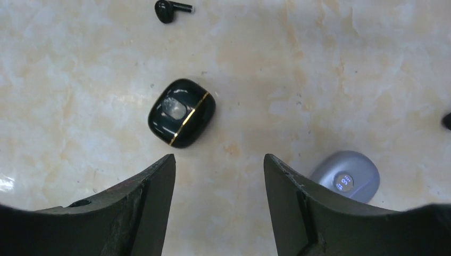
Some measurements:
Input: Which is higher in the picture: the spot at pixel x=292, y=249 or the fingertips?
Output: the fingertips
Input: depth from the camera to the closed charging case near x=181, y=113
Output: 179 mm
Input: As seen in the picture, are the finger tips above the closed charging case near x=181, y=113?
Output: no
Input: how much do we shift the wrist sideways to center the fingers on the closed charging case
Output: left by 30 mm
